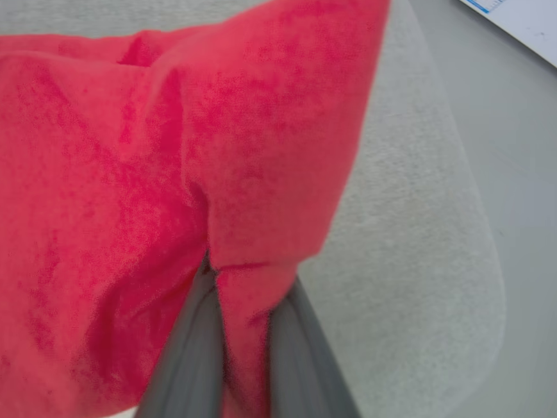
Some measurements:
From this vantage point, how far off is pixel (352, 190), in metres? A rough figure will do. It's about 0.18 m away.
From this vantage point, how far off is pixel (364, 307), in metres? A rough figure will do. It's about 0.17 m away.
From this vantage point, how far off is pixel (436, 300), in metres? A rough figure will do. It's about 0.18 m away.
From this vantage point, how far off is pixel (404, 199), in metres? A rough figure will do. It's about 0.18 m away.
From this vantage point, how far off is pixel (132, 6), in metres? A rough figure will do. It's about 0.15 m away.
